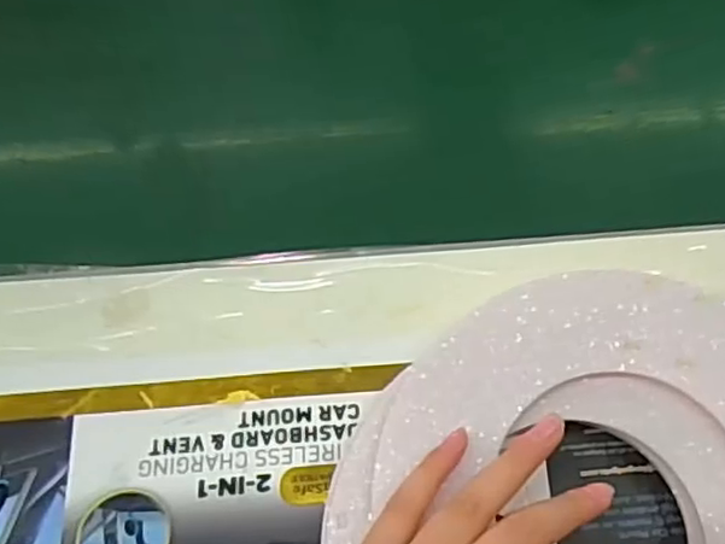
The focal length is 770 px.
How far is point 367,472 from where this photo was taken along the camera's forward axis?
313mm

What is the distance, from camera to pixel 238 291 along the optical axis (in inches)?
15.49

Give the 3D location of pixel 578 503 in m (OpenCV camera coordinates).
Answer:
(0.081, 0.086, 0.273)

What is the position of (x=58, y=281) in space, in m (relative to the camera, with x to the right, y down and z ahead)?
(-0.152, 0.006, 0.412)

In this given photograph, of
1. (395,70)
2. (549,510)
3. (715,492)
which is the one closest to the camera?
(549,510)

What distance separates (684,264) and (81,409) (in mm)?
299

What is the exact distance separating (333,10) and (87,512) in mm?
365

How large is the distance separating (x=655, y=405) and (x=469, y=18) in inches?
13.63

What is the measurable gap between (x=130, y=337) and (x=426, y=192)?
27.0cm

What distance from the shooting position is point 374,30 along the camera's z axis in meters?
0.55

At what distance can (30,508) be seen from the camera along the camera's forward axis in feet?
1.19

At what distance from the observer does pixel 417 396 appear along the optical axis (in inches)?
12.64

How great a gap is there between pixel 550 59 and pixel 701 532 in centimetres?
38.1

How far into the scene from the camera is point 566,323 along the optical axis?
1.070 ft

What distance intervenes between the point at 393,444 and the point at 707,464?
0.13 m

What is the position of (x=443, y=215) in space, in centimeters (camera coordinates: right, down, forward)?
(6.5, -4.3, 59.2)

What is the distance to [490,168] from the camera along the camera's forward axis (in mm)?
592

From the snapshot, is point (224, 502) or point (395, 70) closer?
point (224, 502)

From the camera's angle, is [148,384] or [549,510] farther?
[148,384]

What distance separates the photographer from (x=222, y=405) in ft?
1.22

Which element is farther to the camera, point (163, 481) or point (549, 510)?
point (163, 481)

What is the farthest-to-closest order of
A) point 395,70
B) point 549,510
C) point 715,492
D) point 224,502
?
point 395,70 > point 224,502 > point 715,492 > point 549,510

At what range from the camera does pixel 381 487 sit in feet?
1.00
